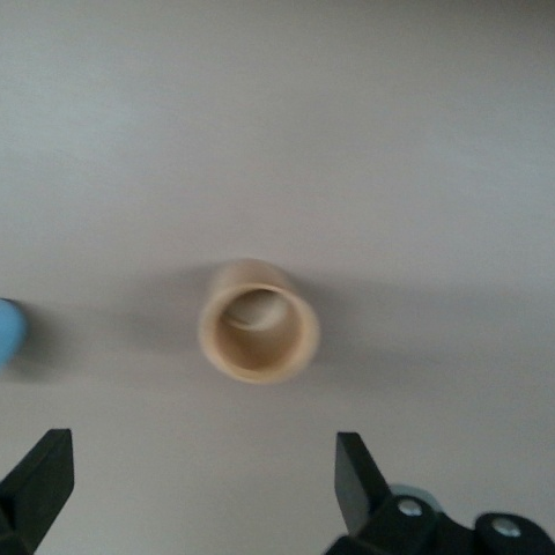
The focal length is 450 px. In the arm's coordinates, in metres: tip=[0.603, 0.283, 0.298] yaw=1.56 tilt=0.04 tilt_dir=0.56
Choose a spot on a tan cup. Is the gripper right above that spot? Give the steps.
Tan cup: at (260, 334)
Going straight down, the gripper lands at: (217, 316)
Gap right in the picture: about 0.041 m
Gap up in the picture: about -0.037 m
Picture right, in the arm's axes = (cos(yaw), sin(yaw)) = (cos(1.56), sin(1.56)) = (0.011, 1.000)
Picture up, in the arm's axes = (-sin(yaw), cos(yaw)) = (-1.000, 0.011)
Move = gap right * picture right + gap up * picture up = 0.041 * (0.011, 1.000) + (-0.037) * (-1.000, 0.011) = (0.037, 0.041) m
New position = tip + move = (0.603, 0.283) + (0.037, 0.041) = (0.640, 0.324) m
Length of the move = sqrt(0.037^2 + 0.041^2) = 0.055 m
Lined up (within 0.02 m)? 0.055 >= 0.02, so no
